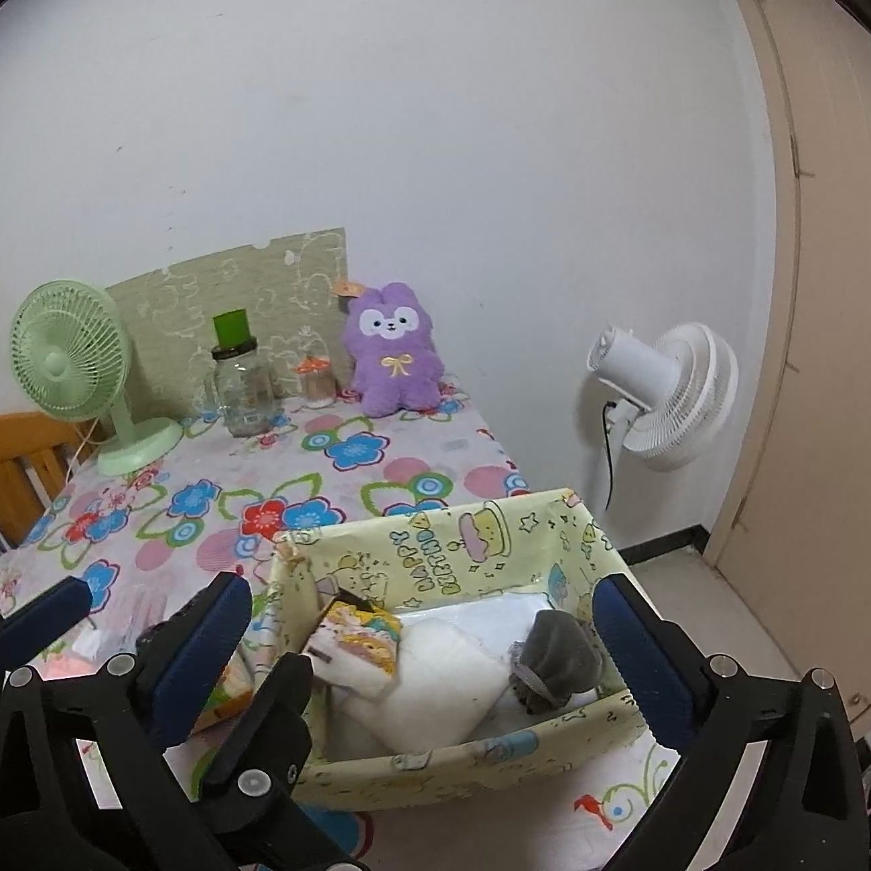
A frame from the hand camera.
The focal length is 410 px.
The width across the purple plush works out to 5 inches.
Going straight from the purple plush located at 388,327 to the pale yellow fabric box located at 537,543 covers 17 inches.
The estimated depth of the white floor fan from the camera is 24 inches.
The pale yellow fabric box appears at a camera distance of 11 inches.
